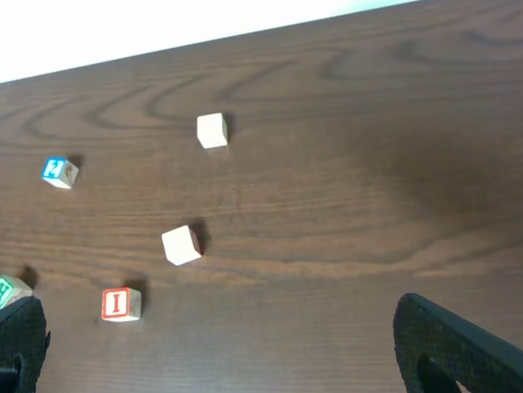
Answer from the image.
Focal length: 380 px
### The block at (120, 299) to the cube at (179, 239), how far?
~8.7 cm

### Is the cube at (179, 239)'s width under 6 cm?
yes

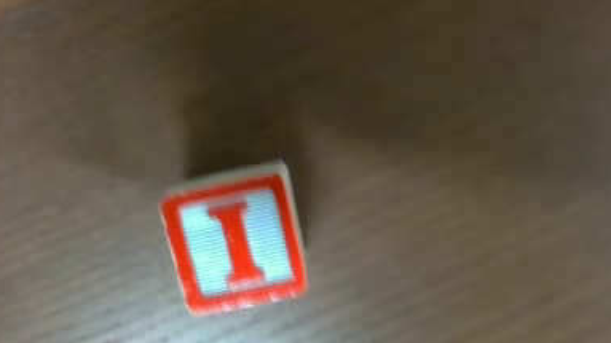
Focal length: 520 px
### Is the red-edged block's width under 4 cm?
yes

